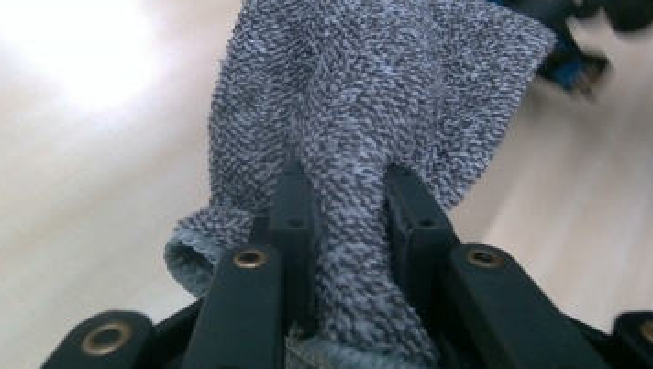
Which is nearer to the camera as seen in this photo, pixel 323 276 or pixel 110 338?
pixel 110 338

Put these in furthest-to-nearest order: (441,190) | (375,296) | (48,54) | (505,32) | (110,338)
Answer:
(48,54) → (505,32) → (441,190) → (375,296) → (110,338)

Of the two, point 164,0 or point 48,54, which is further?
point 164,0

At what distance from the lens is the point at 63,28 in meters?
0.251

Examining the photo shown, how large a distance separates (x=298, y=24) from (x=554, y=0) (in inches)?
4.85

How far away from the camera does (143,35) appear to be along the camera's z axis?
10.22 inches

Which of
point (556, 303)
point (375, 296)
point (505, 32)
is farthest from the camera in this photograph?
point (556, 303)

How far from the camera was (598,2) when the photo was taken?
0.559 ft

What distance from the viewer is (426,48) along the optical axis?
11.8 centimetres

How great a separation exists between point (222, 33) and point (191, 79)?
52mm

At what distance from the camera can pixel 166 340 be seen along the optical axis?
0.210 ft

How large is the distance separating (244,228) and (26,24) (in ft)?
0.837

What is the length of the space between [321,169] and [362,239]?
2.0 centimetres

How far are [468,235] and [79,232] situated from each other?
0.192 m

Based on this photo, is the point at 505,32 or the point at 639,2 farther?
the point at 639,2

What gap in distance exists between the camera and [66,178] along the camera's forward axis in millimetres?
191

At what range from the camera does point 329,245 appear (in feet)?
0.281

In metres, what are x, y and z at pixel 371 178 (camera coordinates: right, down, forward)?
(0.010, -0.001, 0.093)

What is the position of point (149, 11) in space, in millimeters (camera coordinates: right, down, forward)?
(-127, -124, 275)

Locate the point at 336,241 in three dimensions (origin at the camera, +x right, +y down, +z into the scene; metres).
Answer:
(0.002, 0.012, 0.085)

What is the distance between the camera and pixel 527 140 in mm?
264

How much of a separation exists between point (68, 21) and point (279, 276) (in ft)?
0.928

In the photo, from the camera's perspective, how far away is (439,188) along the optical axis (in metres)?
0.114
